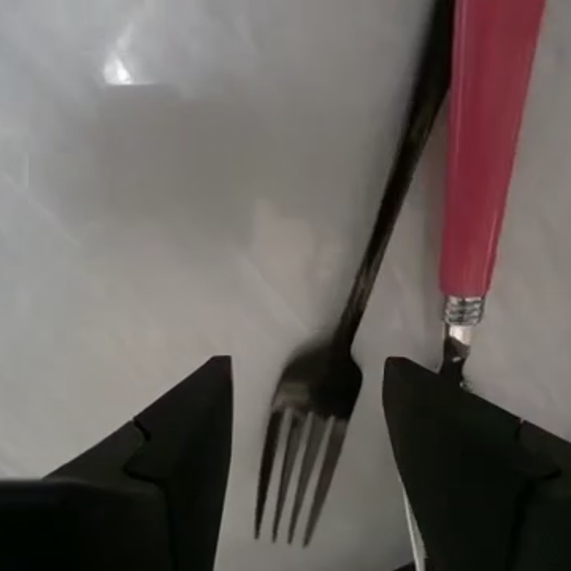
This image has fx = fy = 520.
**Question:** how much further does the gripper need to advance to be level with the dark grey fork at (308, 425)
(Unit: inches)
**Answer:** ~3.1 in

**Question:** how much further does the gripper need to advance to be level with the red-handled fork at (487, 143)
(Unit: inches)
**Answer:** ~2.2 in

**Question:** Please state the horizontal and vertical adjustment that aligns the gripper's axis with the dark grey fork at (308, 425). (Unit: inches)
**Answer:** 0.3 in right, 2.6 in down

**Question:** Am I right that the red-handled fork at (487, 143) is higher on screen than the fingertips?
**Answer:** yes

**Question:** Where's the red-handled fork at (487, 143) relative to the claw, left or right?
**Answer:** right

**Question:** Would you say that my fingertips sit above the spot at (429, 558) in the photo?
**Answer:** yes

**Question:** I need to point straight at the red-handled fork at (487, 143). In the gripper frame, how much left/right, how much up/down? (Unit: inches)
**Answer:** 2.1 in right, 1.8 in up

